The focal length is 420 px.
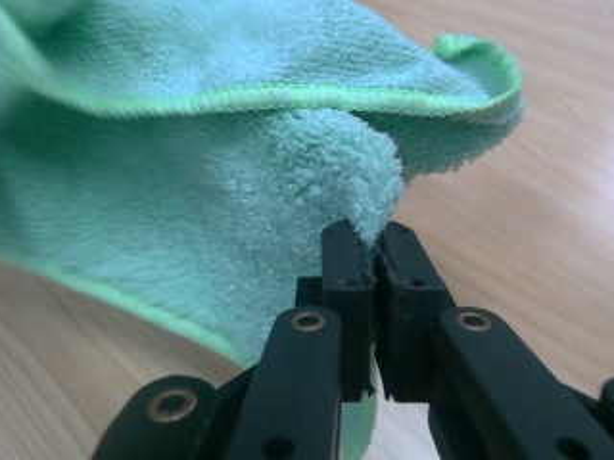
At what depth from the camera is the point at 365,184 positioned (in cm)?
9.1

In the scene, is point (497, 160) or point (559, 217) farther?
point (497, 160)

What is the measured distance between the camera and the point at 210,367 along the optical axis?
15.4 centimetres

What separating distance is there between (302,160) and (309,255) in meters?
0.023

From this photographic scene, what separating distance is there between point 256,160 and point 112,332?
10.3 centimetres

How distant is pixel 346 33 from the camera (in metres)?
0.099

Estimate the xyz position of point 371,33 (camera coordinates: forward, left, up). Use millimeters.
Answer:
(98, -15, 47)

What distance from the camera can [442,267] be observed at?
180mm

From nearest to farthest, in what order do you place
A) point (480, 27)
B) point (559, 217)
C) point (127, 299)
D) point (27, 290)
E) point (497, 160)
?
1. point (127, 299)
2. point (27, 290)
3. point (559, 217)
4. point (497, 160)
5. point (480, 27)

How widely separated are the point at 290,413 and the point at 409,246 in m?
0.047

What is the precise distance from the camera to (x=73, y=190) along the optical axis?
138 millimetres

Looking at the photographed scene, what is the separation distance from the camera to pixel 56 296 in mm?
175

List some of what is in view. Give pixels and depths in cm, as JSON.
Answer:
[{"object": "cloth", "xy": [213, 192], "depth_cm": 11.7}]

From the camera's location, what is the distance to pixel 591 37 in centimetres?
31.8

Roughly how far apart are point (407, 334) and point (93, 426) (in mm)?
123

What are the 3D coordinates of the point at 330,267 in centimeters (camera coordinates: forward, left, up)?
(7.8, -0.5, -0.7)

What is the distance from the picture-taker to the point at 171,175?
125 mm

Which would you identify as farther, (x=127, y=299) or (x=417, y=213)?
(x=417, y=213)
